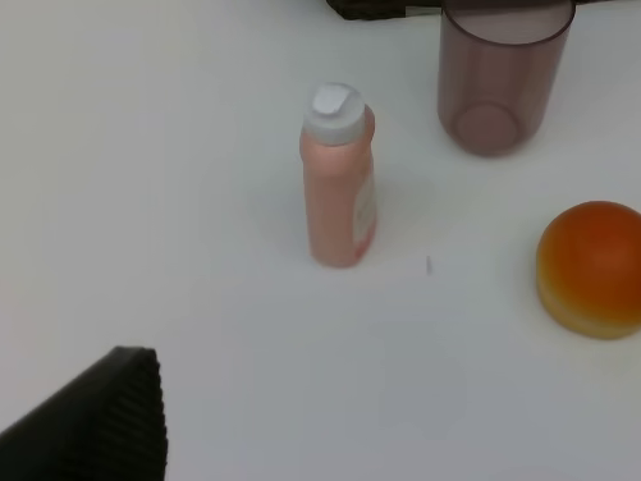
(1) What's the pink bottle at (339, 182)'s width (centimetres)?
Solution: 3.3 cm
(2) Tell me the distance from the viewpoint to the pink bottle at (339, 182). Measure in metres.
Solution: 0.352 m
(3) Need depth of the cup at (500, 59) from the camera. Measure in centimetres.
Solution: 38.6 cm
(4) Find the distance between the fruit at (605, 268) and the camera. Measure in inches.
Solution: 14.5 in
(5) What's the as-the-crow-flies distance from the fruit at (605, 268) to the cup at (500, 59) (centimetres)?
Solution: 11.3 cm
